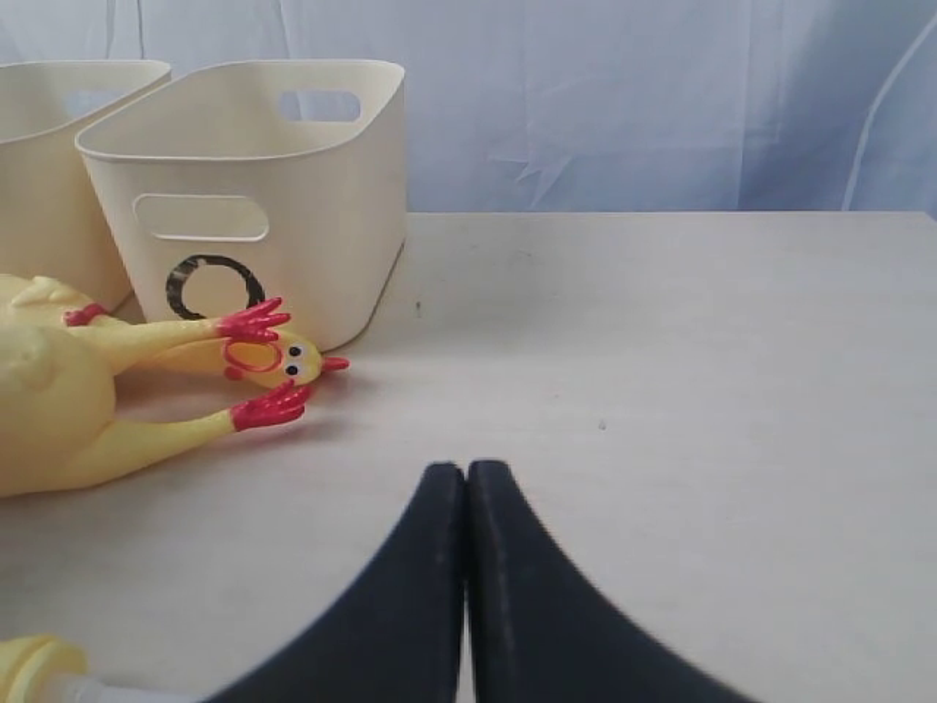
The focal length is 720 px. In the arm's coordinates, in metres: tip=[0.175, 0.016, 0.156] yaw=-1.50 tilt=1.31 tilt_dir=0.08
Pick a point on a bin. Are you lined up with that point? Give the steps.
Bin: at (242, 196)
Going straight down, the gripper lands: below the picture
Gap right in the picture ≈ -0.129 m
Gap up in the picture ≈ 0.309 m
Picture right, in the arm's axes = (cos(yaw), sin(yaw)) = (cos(-1.50), sin(-1.50)) = (0.071, -0.997)
Picture up, in the arm's axes = (-sin(yaw), cos(yaw)) = (0.997, 0.071)
Move = gap right × picture right + gap up × picture up = -0.129 × (0.071, -0.997) + 0.309 × (0.997, 0.071) = (0.299, 0.151) m
Target = tip + move = (0.175, 0.016) + (0.299, 0.151) = (0.474, 0.167) m
Distance to move = √(0.299² + 0.151²) = 0.335 m
Lined up (within 0.02 m)? 0.335 ≥ 0.02, so no
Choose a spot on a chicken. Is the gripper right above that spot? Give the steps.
Chicken: at (63, 440)
Going straight down, the gripper lands: below the picture
Gap right in the picture ≈ -0.198 m
Gap up in the picture ≈ 0.179 m
Picture right, in the arm's axes = (cos(yaw), sin(yaw)) = (cos(-1.50), sin(-1.50)) = (0.071, -0.997)
Picture up, in the arm's axes = (-sin(yaw), cos(yaw)) = (0.997, 0.071)
Move = gap right × picture right + gap up × picture up = -0.198 × (0.071, -0.997) + 0.179 × (0.997, 0.071) = (0.164, 0.210) m
Target = tip + move = (0.175, 0.016) + (0.164, 0.210) = (0.339, 0.226) m
Distance to move = √(0.164² + 0.210²) = 0.266 m
Lined up (within 0.02 m)? 0.266 ≥ 0.02, so no
